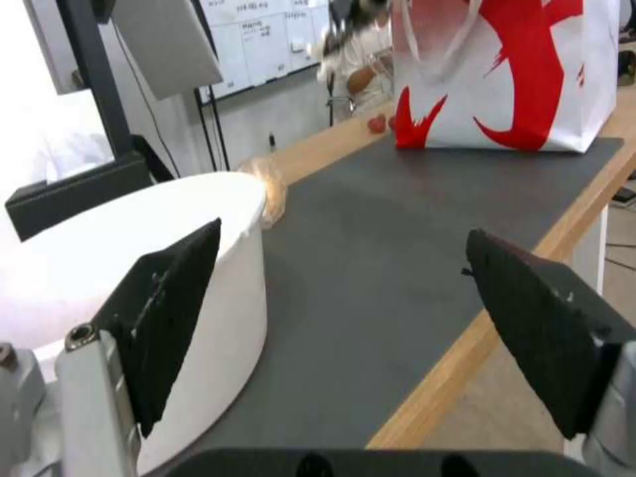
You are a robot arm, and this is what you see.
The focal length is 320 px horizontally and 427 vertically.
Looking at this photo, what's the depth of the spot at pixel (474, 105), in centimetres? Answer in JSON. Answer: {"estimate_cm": 45.9}
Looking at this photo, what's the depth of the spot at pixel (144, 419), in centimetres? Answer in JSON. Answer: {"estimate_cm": 7.9}
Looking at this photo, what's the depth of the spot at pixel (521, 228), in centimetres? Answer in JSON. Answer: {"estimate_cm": 32.0}
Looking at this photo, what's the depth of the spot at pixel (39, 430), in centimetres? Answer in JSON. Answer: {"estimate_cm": 6.7}
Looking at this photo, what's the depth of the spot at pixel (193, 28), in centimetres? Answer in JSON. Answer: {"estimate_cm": 155.1}
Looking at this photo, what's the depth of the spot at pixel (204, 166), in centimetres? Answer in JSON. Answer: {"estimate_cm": 296.6}
